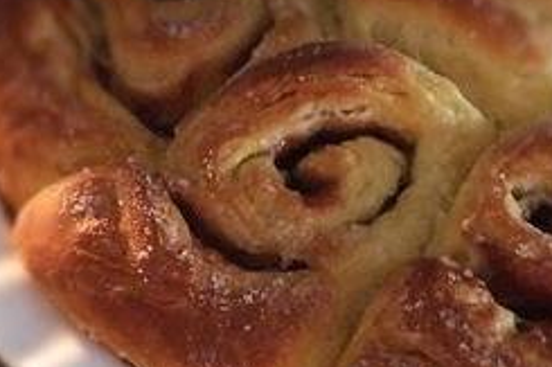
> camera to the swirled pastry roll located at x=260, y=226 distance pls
0.506m
